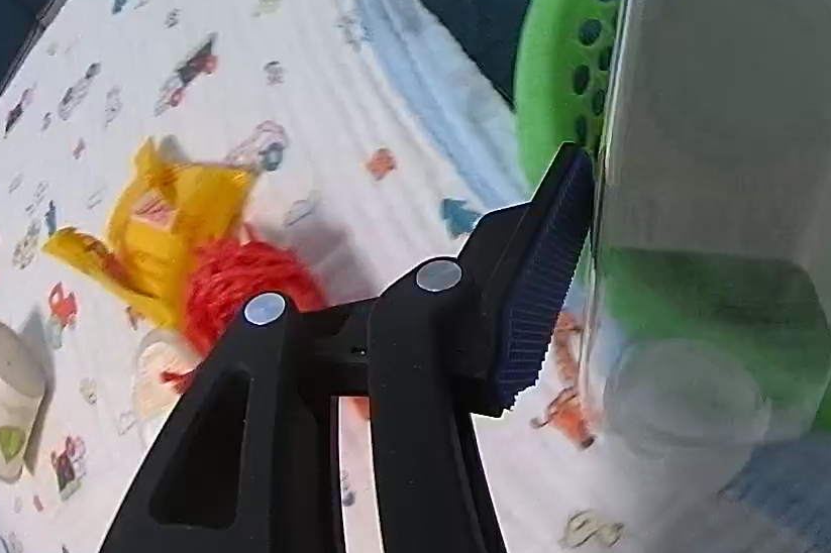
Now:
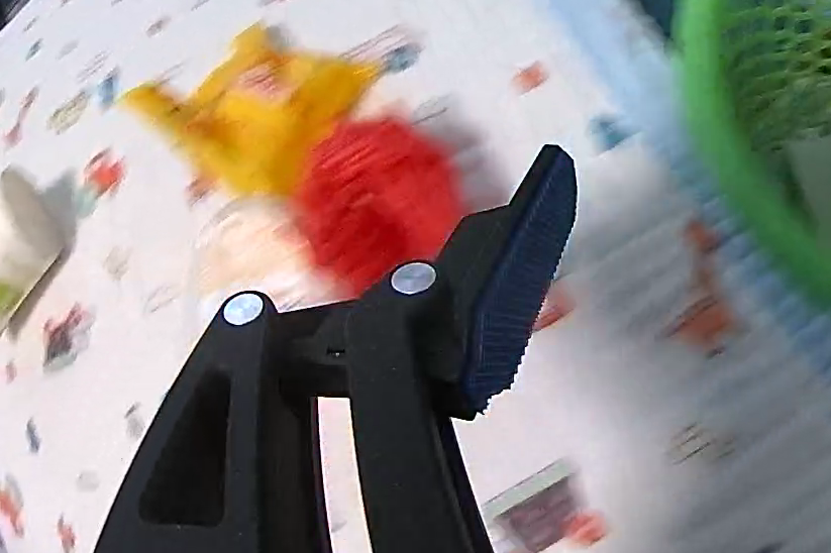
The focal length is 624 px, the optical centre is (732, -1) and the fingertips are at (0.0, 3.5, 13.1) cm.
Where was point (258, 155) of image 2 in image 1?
[160, 285]
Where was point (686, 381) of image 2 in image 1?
[565, 472]
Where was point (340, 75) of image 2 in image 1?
[222, 183]
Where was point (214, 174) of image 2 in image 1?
[136, 302]
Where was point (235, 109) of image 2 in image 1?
[137, 238]
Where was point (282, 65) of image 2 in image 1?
[170, 184]
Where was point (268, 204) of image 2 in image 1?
[174, 334]
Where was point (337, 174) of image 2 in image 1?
[210, 304]
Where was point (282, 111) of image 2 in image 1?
[171, 237]
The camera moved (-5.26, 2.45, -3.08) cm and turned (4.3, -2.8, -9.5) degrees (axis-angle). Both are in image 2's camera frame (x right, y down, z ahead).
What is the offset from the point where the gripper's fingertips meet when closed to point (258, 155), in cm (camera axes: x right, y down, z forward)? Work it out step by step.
In image 1: (160, 285)
Lens distortion: too large to triangulate
Depth ≈ 17.5 cm
Right of the camera ≈ -17.4 cm
Down from the camera ≈ 5.8 cm
Offset = (right, down, depth) - fingertips = (-17.4, 5.8, 17.5) - (0.0, 3.5, 13.1) = (-17.4, 2.3, 4.4) cm
Between the fingers? no
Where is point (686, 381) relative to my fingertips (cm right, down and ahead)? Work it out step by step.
In image 1: (565, 472)
Lens distortion: too large to triangulate
Depth ≈ 16.5 cm
Right of the camera ≈ -1.4 cm
Down from the camera ≈ 11.8 cm
Offset = (right, down, depth) - fingertips = (-1.4, 11.8, 16.5) - (0.0, 3.5, 13.1) = (-1.4, 8.3, 3.4) cm
Between the fingers? no
